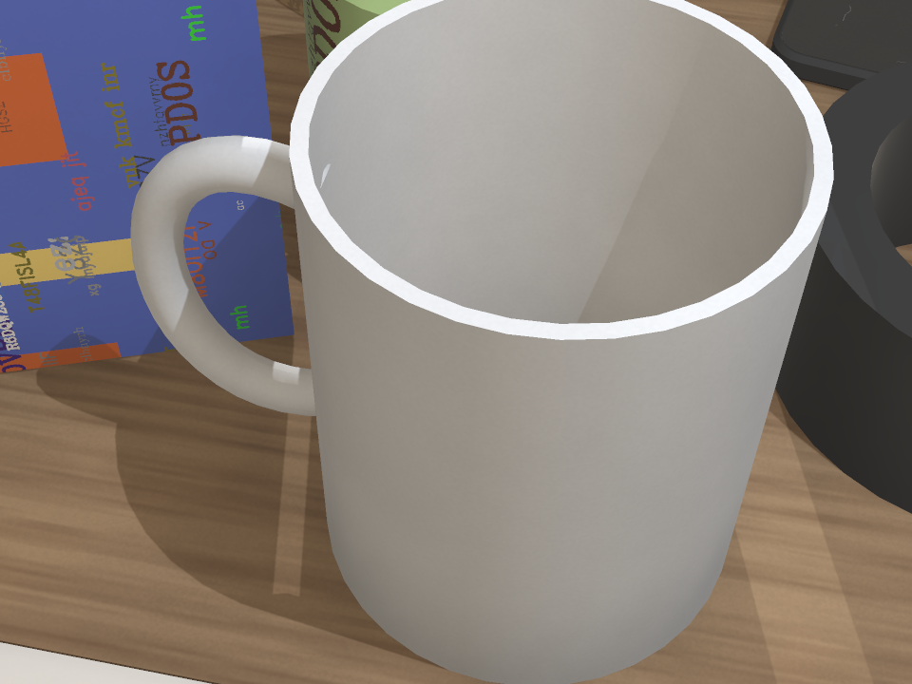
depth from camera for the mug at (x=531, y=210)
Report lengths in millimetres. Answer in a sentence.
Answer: The depth at the mug at (x=531, y=210) is 294 mm.
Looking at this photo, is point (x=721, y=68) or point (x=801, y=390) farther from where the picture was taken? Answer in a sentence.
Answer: Of point (x=721, y=68) and point (x=801, y=390), the one with the larger depth is point (x=801, y=390).
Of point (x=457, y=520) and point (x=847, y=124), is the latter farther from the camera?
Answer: yes
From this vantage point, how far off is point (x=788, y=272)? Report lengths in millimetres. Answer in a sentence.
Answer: Point (x=788, y=272) has a depth from the camera of 209 mm.
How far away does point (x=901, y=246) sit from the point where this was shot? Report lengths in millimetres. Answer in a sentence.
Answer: The z-distance from the camera to point (x=901, y=246) is 357 mm.
